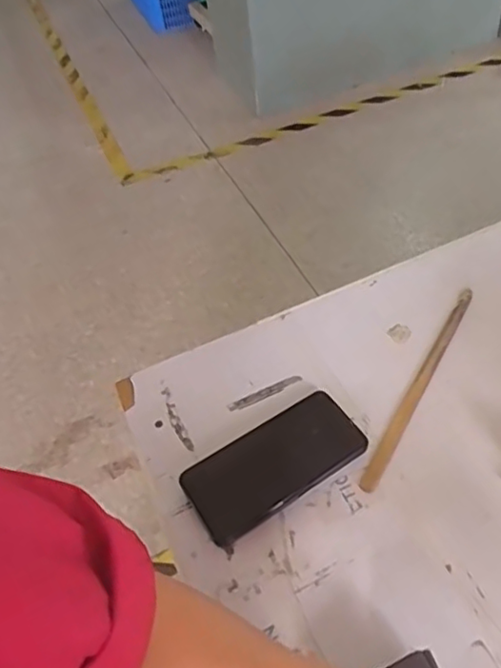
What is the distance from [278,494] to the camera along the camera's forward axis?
1.771ft

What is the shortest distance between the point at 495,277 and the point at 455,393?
0.170 meters

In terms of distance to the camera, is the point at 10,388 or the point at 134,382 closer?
the point at 134,382

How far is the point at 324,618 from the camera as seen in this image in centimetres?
49.2

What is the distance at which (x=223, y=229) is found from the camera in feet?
6.720

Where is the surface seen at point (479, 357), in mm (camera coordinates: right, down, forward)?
(242, 24, 620)

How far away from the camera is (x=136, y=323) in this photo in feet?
5.763

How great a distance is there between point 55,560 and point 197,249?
169.2 cm

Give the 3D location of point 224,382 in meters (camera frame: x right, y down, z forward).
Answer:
(-0.027, 0.049, 0.635)

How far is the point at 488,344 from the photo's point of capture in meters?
0.627

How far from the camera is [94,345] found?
1.748m

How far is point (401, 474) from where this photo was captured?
55.0cm

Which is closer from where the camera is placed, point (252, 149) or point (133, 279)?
point (133, 279)

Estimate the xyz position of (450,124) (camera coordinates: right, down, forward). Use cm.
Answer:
(75.6, -79.2, 214.6)

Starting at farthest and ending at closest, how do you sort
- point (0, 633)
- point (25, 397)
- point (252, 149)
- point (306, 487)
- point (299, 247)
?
point (252, 149)
point (299, 247)
point (25, 397)
point (306, 487)
point (0, 633)

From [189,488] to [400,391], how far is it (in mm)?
228

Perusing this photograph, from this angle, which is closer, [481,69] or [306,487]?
[306,487]

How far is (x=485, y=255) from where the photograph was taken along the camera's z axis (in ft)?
2.290

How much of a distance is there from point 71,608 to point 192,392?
1.096 ft

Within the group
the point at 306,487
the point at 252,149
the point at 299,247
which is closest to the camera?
the point at 306,487

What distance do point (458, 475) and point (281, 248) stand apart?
1.450m

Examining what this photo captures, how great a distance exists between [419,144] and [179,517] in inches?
75.54

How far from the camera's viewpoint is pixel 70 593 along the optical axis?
318 mm
